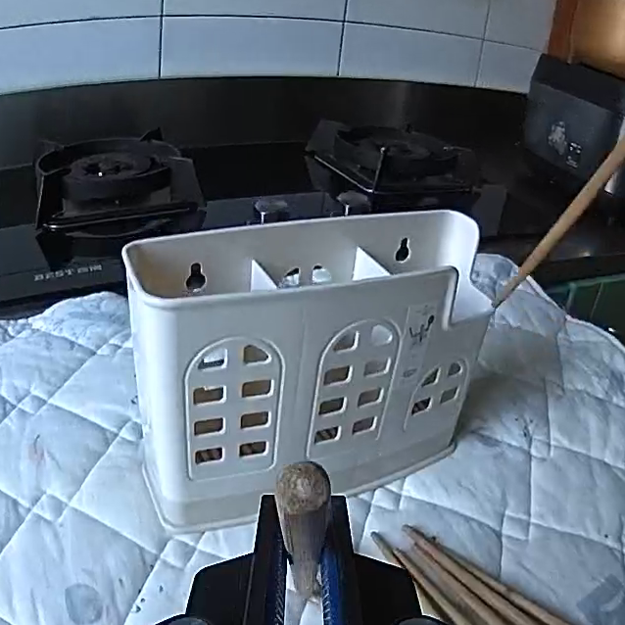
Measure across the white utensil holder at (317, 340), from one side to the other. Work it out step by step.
Physical size ≈ 13.5 cm
Edges: (301, 220), (328, 475)
Size in pixels = sqrt((328 - 301)^2 + (475 - 220)^2) = 256 px
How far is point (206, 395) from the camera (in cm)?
26.4
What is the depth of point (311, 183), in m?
0.84
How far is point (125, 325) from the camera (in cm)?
45.8
